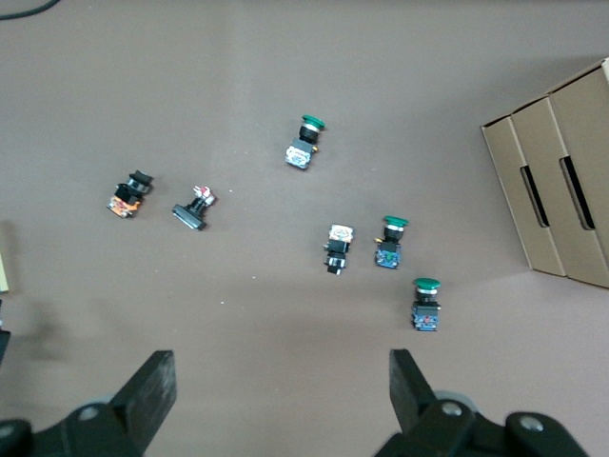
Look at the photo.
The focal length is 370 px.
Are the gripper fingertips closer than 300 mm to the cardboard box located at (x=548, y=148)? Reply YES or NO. NO
